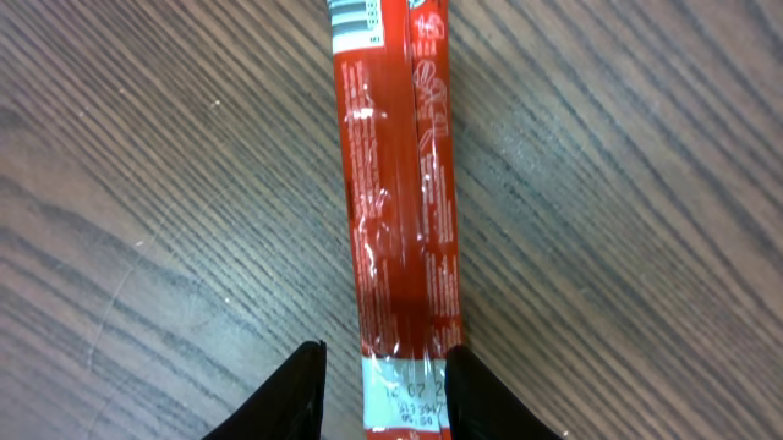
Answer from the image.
how much sideways and how much vertical for the gripper to target the long red packet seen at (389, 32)
[inches] No need to be exact. Use a full sentence.

You point straight at the long red packet after moving 0 inches right and 3 inches up.

